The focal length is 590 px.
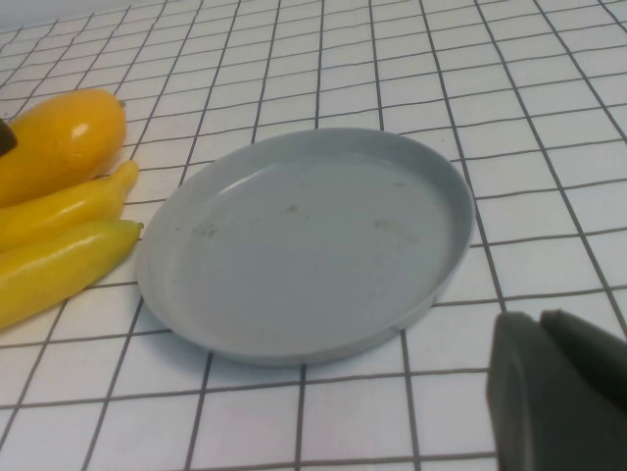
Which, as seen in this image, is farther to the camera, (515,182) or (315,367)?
(515,182)

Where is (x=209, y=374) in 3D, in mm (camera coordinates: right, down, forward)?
(-52, 64, 302)

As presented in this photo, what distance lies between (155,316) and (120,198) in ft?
0.43

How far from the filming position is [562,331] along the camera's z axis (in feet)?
0.35

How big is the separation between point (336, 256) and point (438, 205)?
0.07 metres

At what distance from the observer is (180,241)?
37.7 centimetres

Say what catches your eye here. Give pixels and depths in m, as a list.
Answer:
- grey-blue plate [305,245]: 0.356 m

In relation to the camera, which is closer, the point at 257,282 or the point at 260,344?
the point at 260,344

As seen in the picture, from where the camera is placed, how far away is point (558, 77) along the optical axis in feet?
1.46

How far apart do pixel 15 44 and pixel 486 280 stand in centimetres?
66.0

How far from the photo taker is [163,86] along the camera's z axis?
55.8 cm

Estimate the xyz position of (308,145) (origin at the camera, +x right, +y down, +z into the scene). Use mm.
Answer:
(-2, -72, 418)

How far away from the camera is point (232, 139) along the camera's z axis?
0.46 m

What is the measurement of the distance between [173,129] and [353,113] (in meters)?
0.15

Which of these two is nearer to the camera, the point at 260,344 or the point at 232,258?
the point at 260,344

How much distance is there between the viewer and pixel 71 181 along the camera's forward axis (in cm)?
41.5

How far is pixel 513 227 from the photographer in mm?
337

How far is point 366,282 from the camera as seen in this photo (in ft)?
1.06
